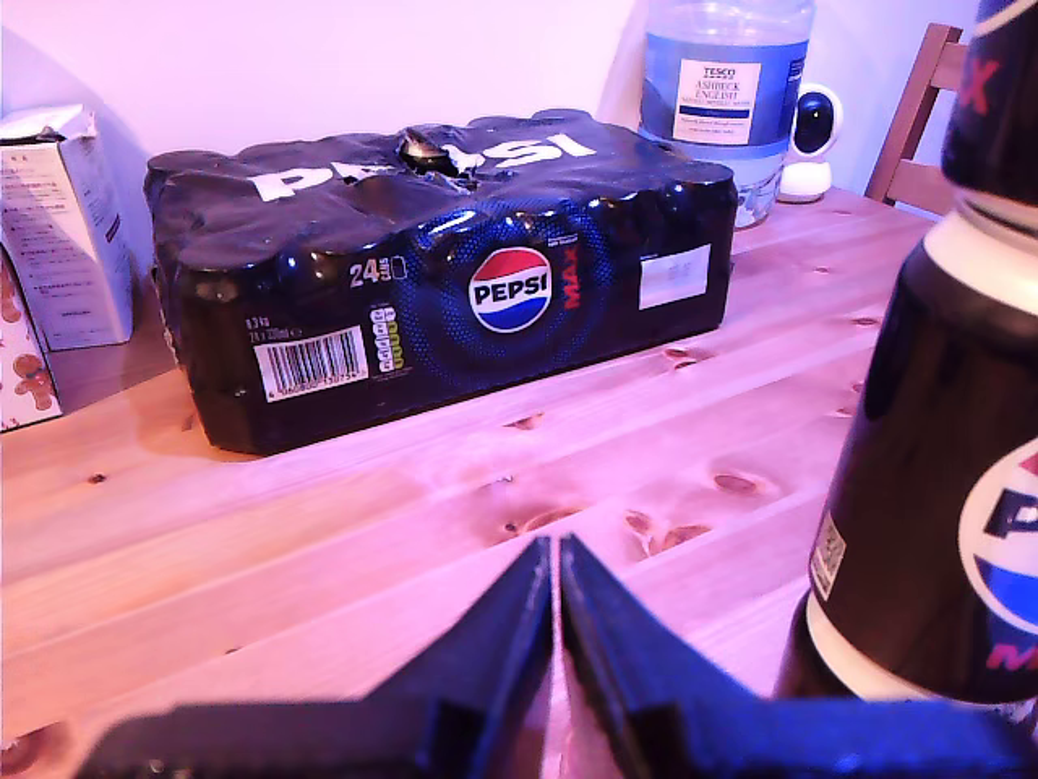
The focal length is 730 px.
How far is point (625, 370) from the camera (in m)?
0.525
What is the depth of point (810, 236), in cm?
74.1
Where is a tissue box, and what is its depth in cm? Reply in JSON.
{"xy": [62, 223], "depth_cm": 49.7}
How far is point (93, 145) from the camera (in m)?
0.521
